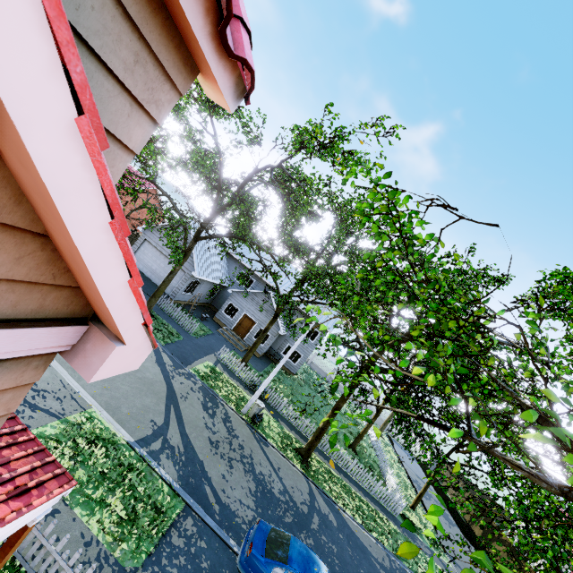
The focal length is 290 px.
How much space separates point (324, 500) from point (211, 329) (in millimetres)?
15796

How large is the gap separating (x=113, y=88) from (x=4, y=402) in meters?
1.95

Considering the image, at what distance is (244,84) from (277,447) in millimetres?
17551

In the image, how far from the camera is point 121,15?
4.56 feet

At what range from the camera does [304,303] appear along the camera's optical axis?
63.0 feet

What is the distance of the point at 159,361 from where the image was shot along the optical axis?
51.5 feet

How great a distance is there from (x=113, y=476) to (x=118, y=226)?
10.1 metres

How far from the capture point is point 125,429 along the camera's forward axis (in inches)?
403

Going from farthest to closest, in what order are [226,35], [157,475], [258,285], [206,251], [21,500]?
[258,285] > [206,251] > [157,475] > [21,500] > [226,35]

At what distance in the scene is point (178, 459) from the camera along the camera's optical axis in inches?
419

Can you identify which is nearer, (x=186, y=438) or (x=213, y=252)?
(x=186, y=438)

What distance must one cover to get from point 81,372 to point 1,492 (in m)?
2.80

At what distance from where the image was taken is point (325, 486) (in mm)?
15844

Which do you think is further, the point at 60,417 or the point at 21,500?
the point at 60,417

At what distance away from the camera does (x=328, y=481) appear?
54.4ft

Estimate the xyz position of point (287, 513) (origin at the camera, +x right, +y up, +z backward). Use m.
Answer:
(0.06, -9.58, -12.09)

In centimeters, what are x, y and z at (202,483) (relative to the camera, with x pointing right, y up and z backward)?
(-306, -718, -1046)

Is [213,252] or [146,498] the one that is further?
[213,252]

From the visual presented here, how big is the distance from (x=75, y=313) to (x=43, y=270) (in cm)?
45

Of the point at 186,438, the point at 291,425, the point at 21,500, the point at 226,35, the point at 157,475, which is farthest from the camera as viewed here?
the point at 291,425

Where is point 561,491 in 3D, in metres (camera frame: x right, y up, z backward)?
(2.17, -1.62, -2.26)

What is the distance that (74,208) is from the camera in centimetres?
101

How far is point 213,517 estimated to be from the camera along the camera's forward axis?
9562 millimetres
